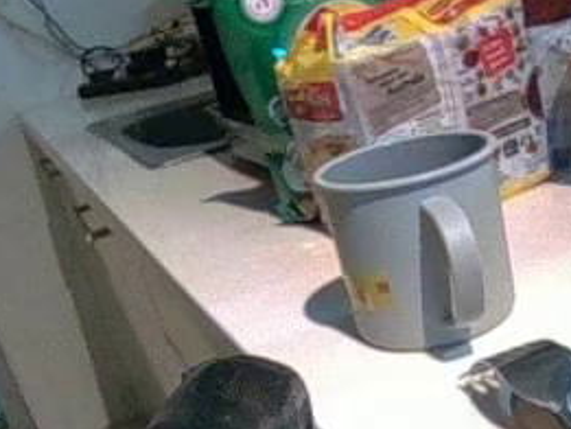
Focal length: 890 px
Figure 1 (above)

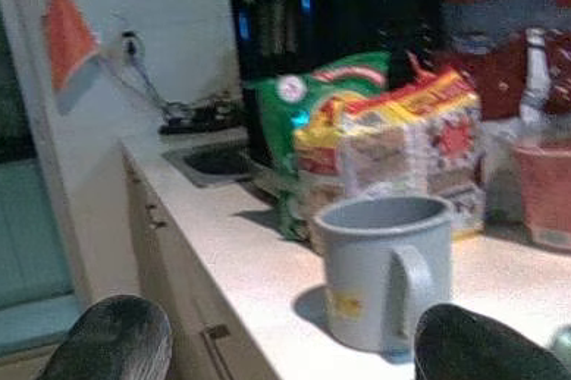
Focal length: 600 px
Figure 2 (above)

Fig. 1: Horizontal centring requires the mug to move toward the left.
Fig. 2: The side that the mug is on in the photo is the right.
